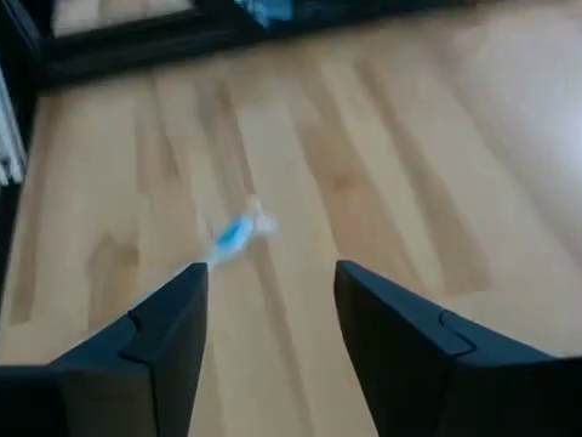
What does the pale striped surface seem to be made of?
Wood

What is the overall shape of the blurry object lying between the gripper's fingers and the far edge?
Long and thin

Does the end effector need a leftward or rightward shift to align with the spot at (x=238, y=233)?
left

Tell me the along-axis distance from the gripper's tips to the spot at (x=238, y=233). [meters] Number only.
0.156

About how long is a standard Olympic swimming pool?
50 metres

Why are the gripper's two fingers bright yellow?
They aren't yellow; they're dark, nearly black

